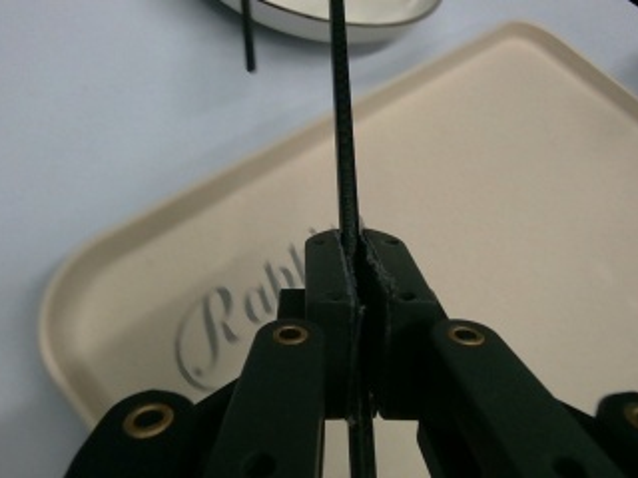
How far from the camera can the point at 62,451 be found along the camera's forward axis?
0.128 metres

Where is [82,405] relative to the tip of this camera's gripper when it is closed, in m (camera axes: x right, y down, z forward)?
(-0.077, 0.041, 0.010)

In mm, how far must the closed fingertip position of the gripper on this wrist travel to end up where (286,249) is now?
72

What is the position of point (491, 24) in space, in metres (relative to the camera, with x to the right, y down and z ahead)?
(0.135, -0.168, 0.339)

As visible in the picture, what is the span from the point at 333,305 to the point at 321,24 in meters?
0.186

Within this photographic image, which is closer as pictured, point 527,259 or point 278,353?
point 278,353

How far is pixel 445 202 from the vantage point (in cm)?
22.2

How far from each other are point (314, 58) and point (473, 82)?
0.358 feet

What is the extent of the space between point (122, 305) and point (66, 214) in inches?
1.76

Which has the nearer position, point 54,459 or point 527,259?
point 54,459

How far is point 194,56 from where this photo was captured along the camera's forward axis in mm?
226

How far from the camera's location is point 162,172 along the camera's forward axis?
0.608 ft

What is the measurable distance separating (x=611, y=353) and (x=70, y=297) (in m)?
0.231

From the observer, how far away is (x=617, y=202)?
0.863 feet

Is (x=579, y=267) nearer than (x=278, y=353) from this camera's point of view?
No

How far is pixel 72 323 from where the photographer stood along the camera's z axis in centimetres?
14.2

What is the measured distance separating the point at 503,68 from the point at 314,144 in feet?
0.579

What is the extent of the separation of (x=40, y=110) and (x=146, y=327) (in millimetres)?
110

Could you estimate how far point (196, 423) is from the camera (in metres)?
0.058

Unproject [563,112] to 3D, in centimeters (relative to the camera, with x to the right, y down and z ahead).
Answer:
(16.8, -8.7, 29.8)

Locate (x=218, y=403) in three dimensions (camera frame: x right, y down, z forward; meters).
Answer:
(-0.016, 0.025, 0.066)

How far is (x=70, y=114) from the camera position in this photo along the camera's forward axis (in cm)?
18.7

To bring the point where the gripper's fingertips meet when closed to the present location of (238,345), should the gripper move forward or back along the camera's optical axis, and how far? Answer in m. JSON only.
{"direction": "forward", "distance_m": 0.043}

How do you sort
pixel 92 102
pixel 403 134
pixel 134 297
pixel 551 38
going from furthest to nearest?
pixel 551 38, pixel 403 134, pixel 92 102, pixel 134 297

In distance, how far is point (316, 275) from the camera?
8.8 cm

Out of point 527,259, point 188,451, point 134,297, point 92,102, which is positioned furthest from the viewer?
point 527,259

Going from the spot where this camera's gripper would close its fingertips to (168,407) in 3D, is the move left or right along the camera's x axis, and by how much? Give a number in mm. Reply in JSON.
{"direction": "left", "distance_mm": 29}
